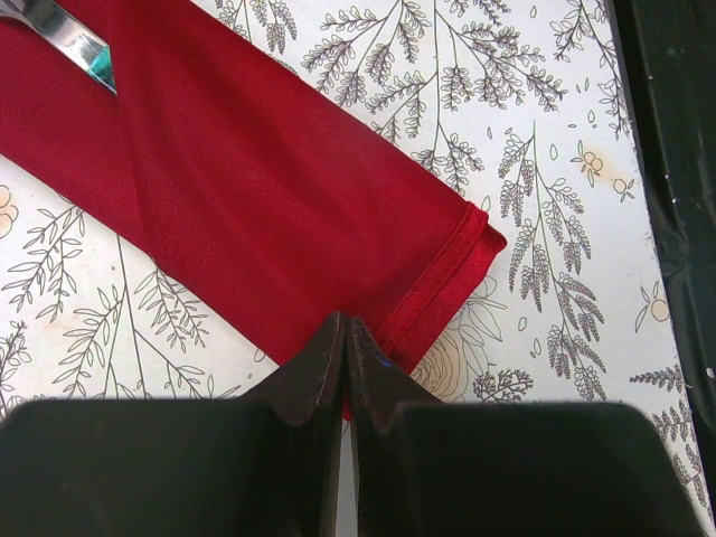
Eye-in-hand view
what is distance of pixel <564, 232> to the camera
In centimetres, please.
Approximately 17.2 centimeters.
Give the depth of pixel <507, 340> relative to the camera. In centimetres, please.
Approximately 16.5 centimeters.
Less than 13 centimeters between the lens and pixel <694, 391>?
Nope.
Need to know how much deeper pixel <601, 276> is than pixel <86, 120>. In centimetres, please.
Approximately 2.3 centimeters.
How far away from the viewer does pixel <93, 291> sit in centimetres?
Approximately 15.2 centimeters.
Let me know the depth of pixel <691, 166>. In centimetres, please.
Approximately 18.1 centimeters.
